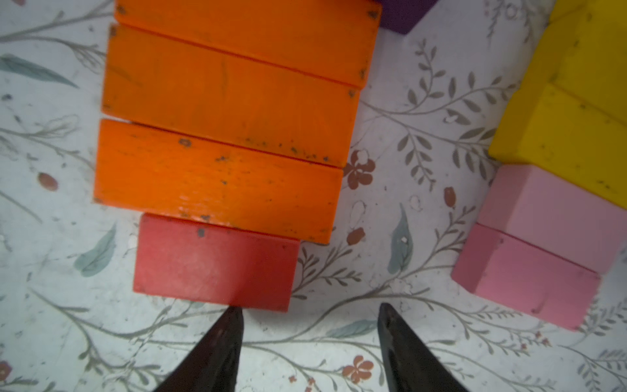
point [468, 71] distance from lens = 0.101 m
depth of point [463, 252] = 0.109 m
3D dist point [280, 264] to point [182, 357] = 0.069 m
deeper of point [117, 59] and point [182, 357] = point [182, 357]
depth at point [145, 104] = 0.077 m
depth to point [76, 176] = 0.091 m
